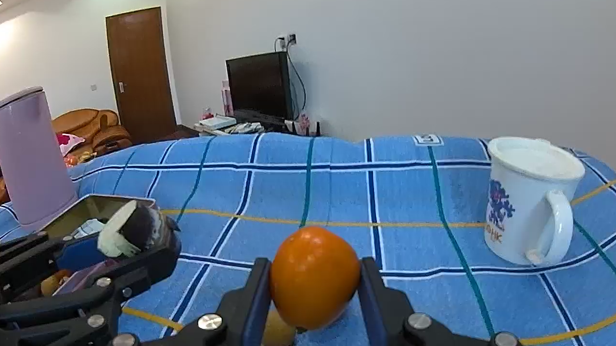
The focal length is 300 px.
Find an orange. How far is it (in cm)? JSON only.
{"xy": [314, 278], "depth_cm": 10.0}
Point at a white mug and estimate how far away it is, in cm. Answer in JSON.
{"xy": [530, 199], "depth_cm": 18.9}
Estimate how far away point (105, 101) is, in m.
3.349
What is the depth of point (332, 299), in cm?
10.0
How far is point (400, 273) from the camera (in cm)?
23.2
